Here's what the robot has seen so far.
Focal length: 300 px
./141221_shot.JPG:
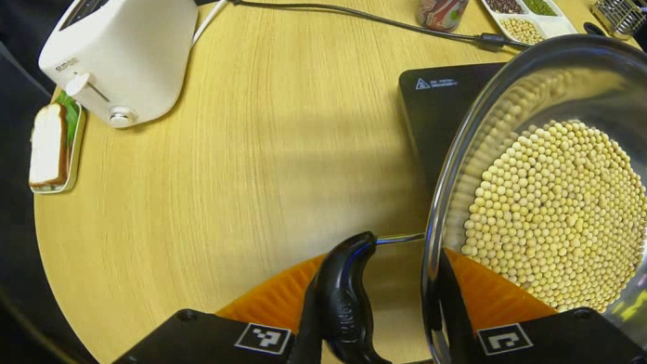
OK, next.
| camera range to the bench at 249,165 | 20.3 cm |
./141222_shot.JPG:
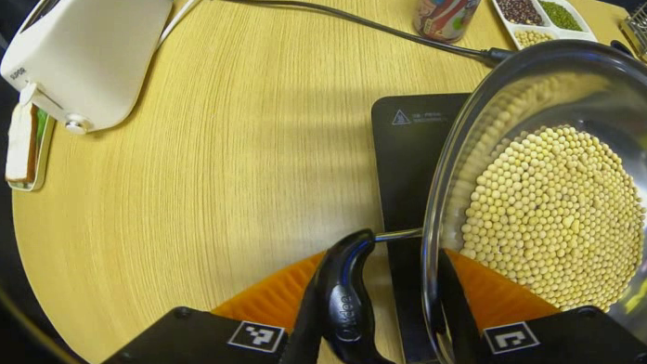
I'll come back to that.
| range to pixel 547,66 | 11.7 cm |
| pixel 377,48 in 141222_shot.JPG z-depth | 21.4 cm |
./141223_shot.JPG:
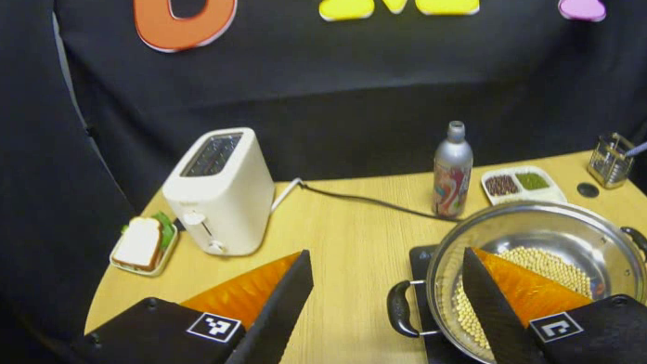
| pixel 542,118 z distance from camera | 45.3 cm |
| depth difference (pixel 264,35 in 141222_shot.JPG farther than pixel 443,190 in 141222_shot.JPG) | 11.2 cm |
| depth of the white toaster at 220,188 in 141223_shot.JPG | 33.6 cm |
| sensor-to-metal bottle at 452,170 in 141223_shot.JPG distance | 33.9 cm |
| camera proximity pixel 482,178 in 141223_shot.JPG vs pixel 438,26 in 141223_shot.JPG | pixel 438,26 in 141223_shot.JPG |
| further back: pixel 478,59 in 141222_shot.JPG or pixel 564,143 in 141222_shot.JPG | pixel 478,59 in 141222_shot.JPG |
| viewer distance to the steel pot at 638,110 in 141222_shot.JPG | 11.8 cm |
